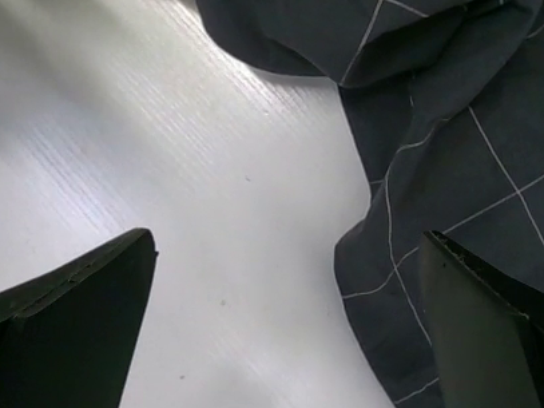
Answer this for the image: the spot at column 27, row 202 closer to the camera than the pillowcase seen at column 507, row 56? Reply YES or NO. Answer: NO.
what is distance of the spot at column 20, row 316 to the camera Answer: Roughly 8.7 cm.
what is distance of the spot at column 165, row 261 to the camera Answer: Roughly 36.5 cm.
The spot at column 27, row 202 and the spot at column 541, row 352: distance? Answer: Roughly 36.2 cm.
